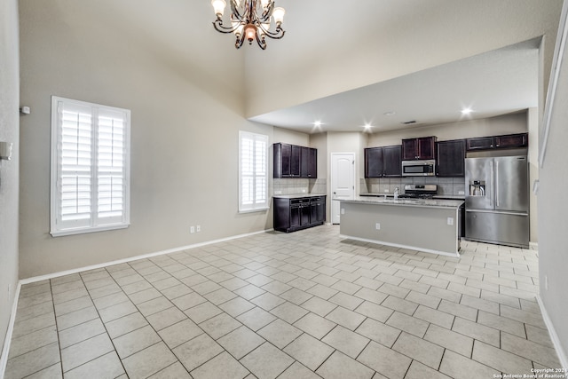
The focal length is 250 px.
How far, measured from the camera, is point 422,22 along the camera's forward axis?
3238mm

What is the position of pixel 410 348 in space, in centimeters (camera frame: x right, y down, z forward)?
(99, 125, 195)

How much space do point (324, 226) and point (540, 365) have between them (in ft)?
17.6

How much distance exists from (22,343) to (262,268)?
248 cm

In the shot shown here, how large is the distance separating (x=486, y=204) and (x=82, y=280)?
717 centimetres

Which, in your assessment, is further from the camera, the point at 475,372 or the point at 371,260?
the point at 371,260

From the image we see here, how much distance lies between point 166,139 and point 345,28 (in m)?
3.53

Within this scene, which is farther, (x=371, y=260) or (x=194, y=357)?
(x=371, y=260)

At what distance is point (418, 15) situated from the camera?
3252 millimetres

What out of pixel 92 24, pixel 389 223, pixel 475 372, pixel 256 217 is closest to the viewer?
pixel 475 372

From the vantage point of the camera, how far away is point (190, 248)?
477 centimetres

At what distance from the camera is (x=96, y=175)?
143 inches

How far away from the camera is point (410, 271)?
3.60m

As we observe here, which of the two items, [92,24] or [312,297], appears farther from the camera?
[92,24]

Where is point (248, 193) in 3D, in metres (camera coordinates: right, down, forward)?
(-0.83, 0.08, 5.91)

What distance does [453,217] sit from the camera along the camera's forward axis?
13.6 ft

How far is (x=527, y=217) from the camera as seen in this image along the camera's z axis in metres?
4.73

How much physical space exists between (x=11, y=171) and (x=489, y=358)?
440 cm

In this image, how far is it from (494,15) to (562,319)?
306 cm

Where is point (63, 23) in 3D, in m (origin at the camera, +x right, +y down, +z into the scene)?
(-3.01, -2.27, 3.40)

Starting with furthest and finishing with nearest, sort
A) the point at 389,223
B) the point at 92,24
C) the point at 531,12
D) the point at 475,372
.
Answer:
the point at 389,223
the point at 92,24
the point at 531,12
the point at 475,372

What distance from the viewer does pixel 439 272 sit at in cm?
355

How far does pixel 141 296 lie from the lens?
2850 millimetres
